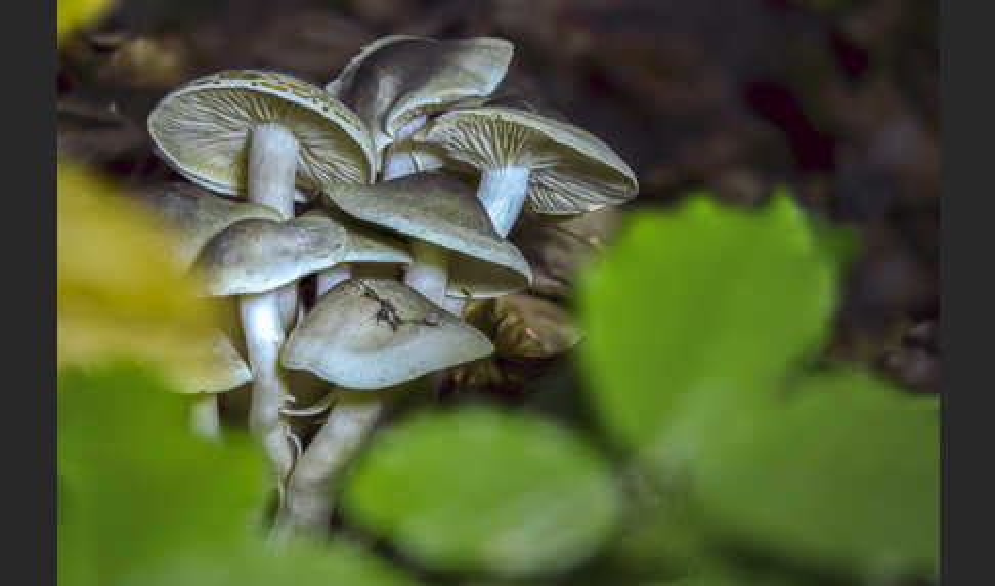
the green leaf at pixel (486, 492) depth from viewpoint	246 mm.
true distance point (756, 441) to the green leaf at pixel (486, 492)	49 mm.
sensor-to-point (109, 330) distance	264 mm.
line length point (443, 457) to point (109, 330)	70 mm.
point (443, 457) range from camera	245 mm.
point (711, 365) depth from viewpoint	248 mm.
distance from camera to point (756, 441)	247 mm.
